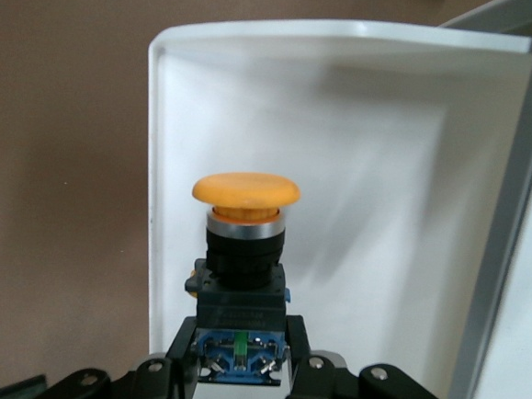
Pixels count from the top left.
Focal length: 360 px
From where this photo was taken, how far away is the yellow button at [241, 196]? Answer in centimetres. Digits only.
12.6

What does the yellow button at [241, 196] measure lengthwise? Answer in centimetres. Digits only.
3.9

